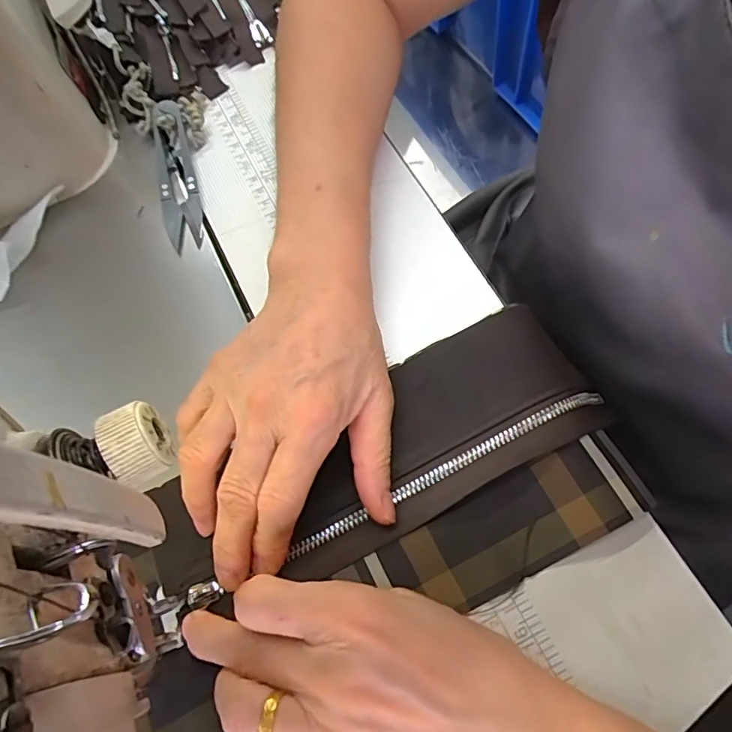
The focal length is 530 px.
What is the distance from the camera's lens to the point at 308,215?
0.254 meters

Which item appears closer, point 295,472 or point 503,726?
point 503,726

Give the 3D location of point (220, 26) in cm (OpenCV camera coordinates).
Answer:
(-9.5, -22.1, 34.3)

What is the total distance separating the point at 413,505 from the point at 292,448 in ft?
0.219

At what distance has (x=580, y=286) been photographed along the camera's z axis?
257 millimetres

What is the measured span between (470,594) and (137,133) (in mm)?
329

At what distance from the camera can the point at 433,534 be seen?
236mm

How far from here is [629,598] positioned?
0.222m

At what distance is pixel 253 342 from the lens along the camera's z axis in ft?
0.764

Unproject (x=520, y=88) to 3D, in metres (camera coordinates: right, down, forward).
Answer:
(0.182, -0.327, 0.619)

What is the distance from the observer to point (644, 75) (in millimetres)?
200

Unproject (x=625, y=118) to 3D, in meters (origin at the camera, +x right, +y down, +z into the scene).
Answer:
(0.104, -0.099, 0.211)

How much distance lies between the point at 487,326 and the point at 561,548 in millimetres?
109

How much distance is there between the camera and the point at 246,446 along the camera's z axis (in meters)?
0.215

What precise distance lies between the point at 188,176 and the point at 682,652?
1.123ft

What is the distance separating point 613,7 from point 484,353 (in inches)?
5.85

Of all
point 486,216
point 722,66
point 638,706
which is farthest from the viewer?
point 486,216

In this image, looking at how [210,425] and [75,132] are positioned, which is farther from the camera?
[75,132]

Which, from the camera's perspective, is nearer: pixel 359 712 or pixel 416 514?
pixel 359 712

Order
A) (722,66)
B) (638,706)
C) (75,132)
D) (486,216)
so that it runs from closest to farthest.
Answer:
(722,66) → (638,706) → (75,132) → (486,216)

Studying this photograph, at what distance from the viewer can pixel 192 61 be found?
346 millimetres

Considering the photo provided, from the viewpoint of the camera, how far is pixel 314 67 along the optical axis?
275mm

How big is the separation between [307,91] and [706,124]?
18.6cm
